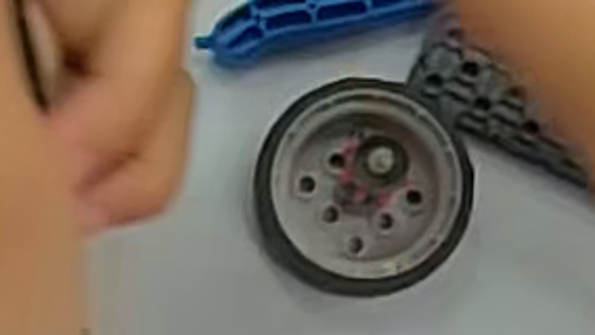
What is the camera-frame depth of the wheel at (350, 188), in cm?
31.4
